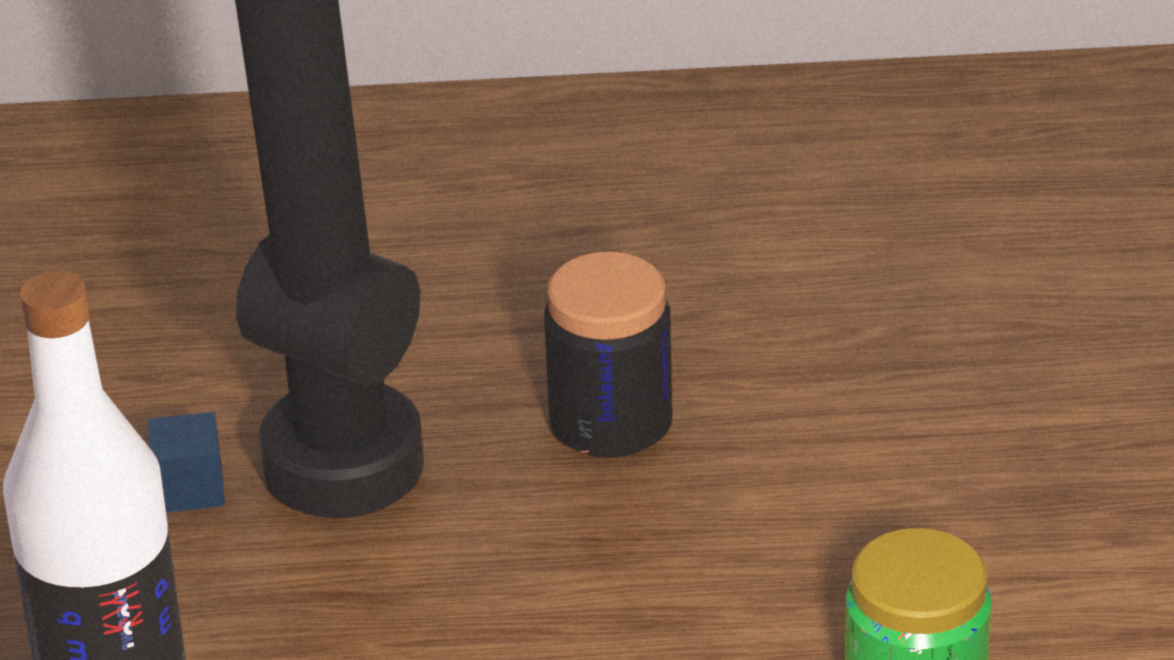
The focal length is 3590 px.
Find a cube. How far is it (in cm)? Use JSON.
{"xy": [188, 460], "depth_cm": 198.3}
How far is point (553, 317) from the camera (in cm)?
198.8
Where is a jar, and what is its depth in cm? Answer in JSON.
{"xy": [608, 355], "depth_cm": 197.7}
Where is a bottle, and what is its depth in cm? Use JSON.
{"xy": [85, 501], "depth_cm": 170.5}
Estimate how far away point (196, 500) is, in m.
2.001
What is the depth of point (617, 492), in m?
2.005
